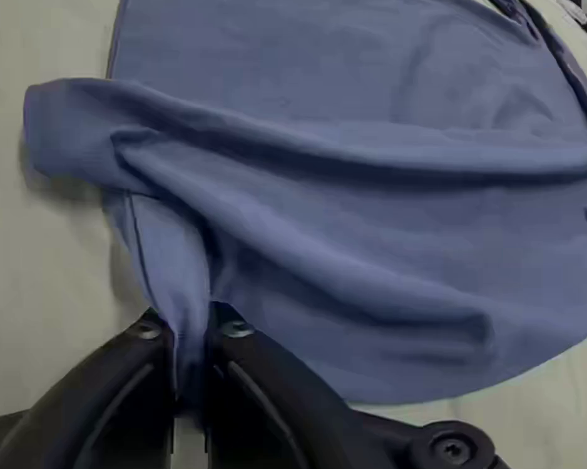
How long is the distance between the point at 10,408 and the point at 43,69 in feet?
0.52

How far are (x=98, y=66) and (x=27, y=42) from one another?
0.05 m

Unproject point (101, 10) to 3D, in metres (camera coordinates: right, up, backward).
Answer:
(-0.111, 0.134, -0.162)

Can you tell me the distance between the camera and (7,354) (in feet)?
0.30

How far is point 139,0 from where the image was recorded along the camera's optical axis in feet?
0.54

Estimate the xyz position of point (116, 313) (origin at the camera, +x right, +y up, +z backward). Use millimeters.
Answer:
(-60, -30, -114)

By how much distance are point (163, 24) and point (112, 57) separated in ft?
0.15

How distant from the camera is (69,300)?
0.354ft

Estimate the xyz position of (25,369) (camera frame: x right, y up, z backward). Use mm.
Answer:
(-84, -52, -93)

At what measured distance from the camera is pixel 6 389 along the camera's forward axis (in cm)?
8.8

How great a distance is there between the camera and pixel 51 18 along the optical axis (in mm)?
147

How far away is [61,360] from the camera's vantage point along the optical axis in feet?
0.33

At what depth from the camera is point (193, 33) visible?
0.19 m

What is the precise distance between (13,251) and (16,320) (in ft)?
0.09

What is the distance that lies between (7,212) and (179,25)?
0.15 metres

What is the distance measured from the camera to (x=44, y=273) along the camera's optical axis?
4.21 inches

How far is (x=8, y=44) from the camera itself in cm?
13.0
